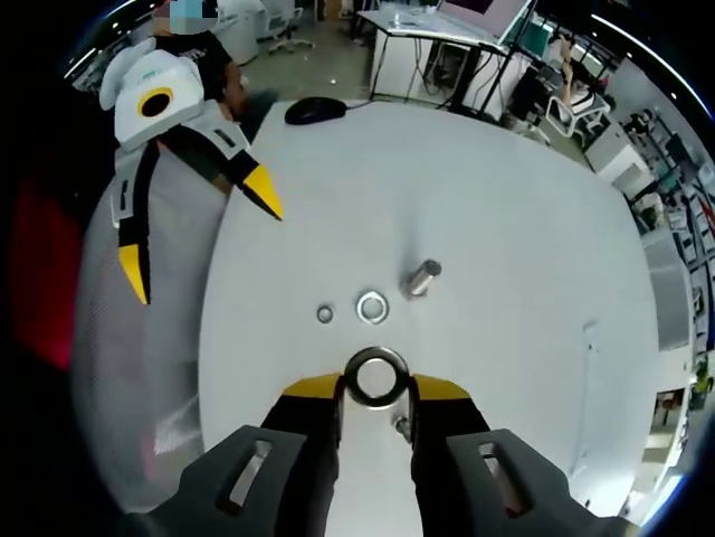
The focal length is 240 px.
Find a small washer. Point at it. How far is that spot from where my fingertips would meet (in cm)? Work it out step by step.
Where the fingertips would meet: pixel (372, 381), depth ≈ 12.5 cm
Small washer: pixel (369, 297), depth ≈ 25.4 cm
Ahead = object depth - fingertip depth = 25.4 - 12.5 = 12.9 cm
Right of the fingertips ≈ 0.0 cm
Down from the fingertips ≈ -3.6 cm
Straight-line distance = √(ahead² + right² + down²) = √(12.9² + 0.0² + (-3.6)²) = 13.4 cm
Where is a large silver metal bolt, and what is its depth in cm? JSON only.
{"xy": [430, 269], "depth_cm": 19.9}
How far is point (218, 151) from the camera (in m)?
0.147
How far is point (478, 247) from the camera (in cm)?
28.7
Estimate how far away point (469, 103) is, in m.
1.377
